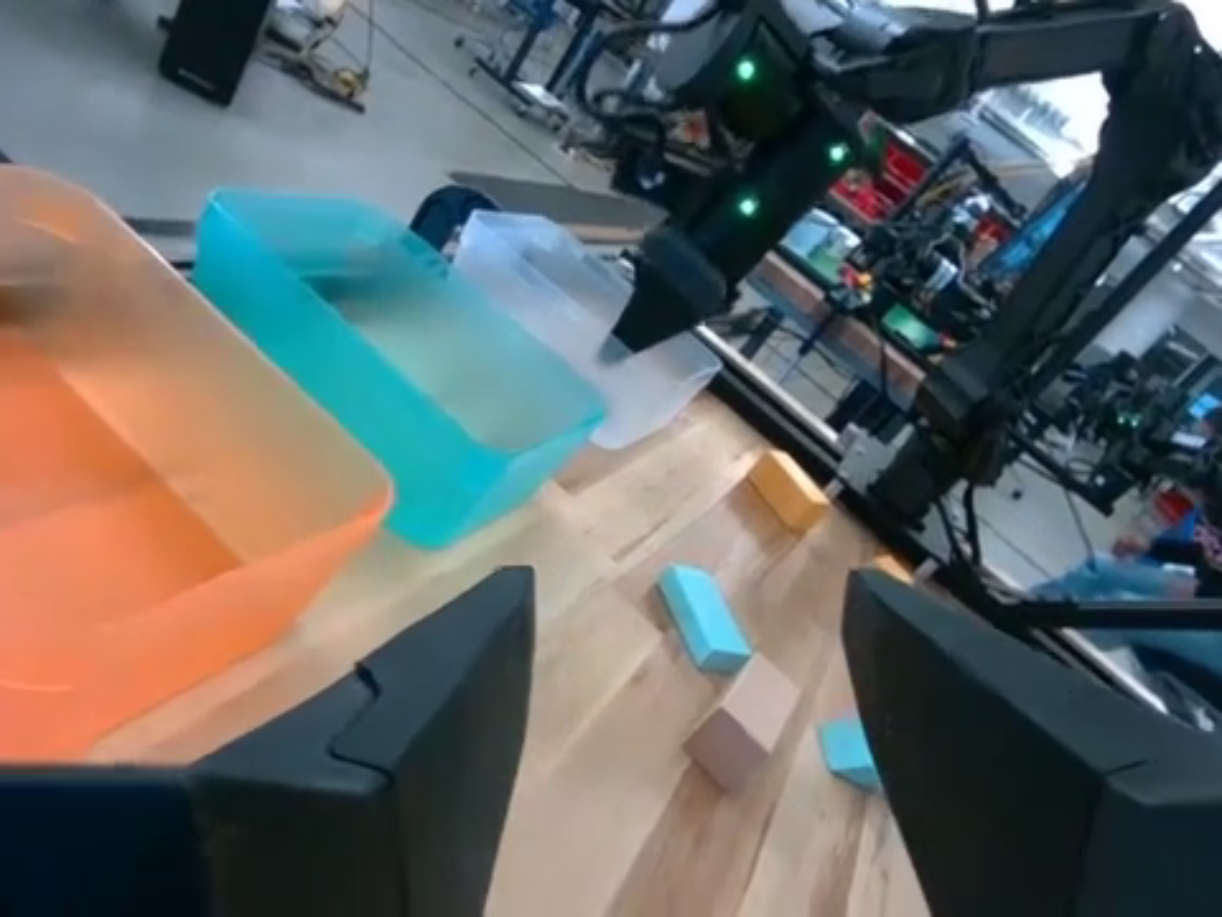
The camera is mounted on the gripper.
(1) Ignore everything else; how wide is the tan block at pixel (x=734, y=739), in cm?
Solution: 3.1 centimetres
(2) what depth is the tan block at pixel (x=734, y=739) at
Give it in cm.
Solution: 35.2 centimetres
